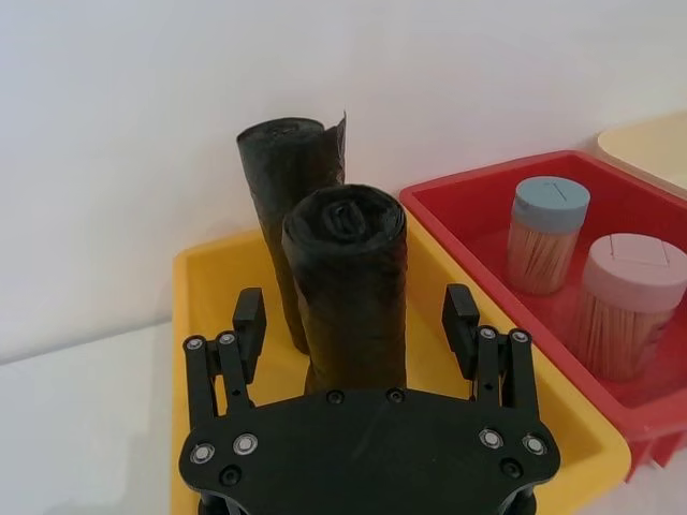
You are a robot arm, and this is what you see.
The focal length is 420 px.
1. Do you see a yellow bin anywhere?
Yes
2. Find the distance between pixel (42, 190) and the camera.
27.6 cm
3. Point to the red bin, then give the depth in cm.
(472, 188), 38.6 cm
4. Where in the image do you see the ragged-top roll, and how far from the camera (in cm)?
(288, 193), 23.8 cm
